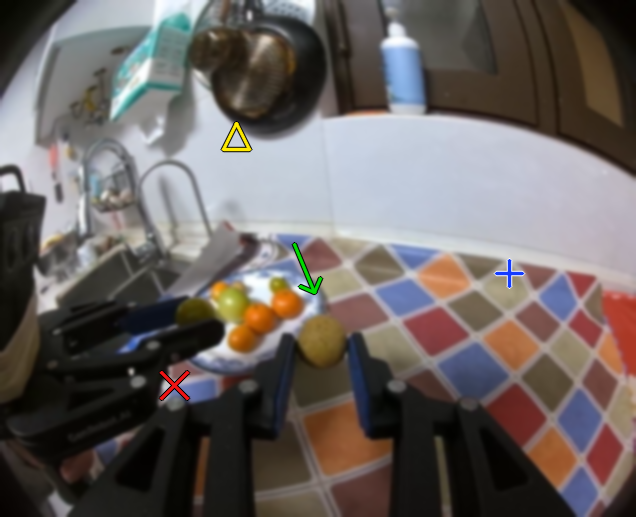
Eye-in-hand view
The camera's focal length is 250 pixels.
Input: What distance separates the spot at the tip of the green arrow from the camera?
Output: The depth of the spot at the tip of the green arrow is 35.0 cm.
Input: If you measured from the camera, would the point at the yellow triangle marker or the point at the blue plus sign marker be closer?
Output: Of the two, the point at the yellow triangle marker and the point at the blue plus sign marker, the one nearest the camera is the point at the blue plus sign marker.
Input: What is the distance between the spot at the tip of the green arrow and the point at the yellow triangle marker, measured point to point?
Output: Measured point to point, the spot at the tip of the green arrow and the point at the yellow triangle marker are 33.2 cm apart.
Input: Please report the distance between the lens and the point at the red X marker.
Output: The point at the red X marker sits 24.0 cm from the camera.
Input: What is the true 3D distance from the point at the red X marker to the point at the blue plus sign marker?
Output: The point at the blue plus sign marker lies at a distance from the point at the red X marker of about 49.2 cm.
